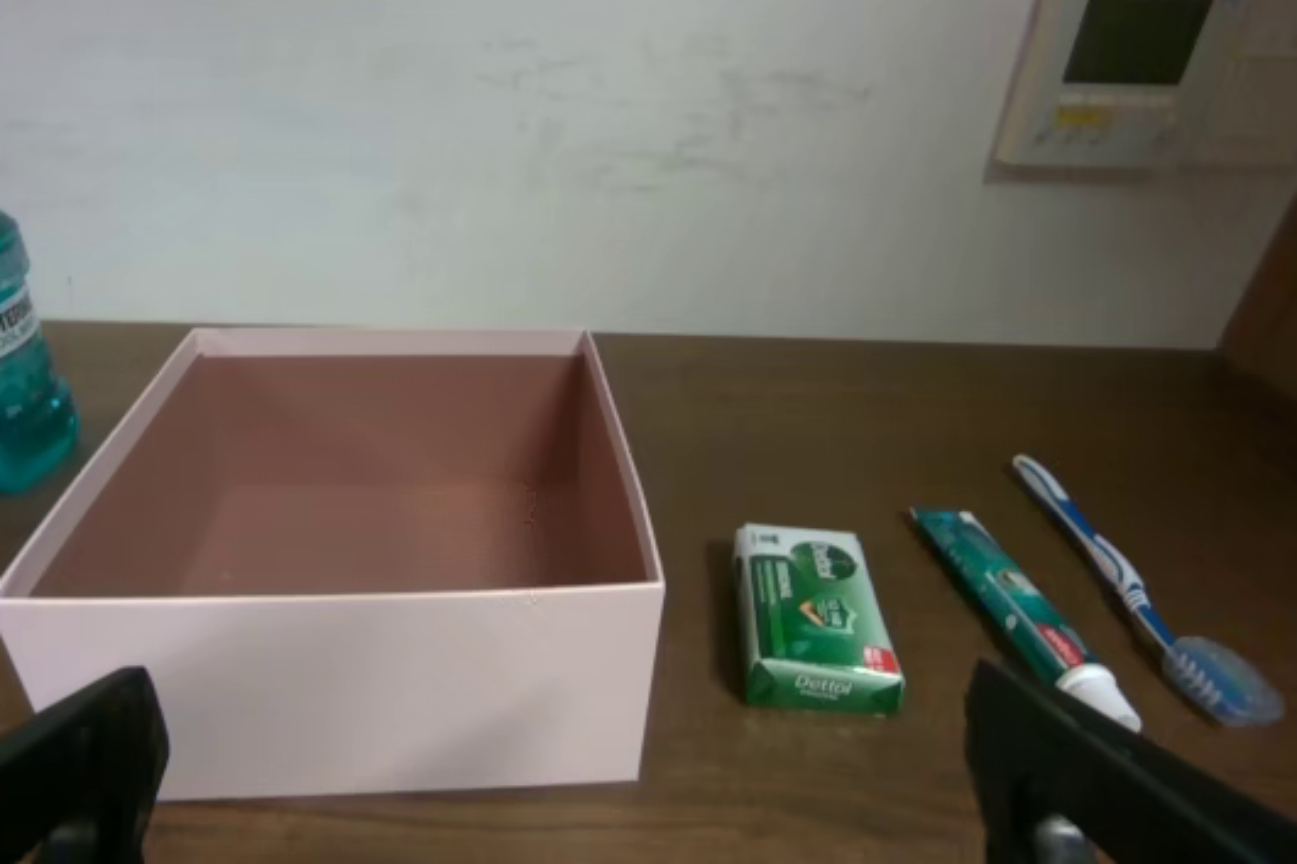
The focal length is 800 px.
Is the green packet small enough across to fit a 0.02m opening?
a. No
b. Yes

a

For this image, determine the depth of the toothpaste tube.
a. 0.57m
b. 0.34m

b

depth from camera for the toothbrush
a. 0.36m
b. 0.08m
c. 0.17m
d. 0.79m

a

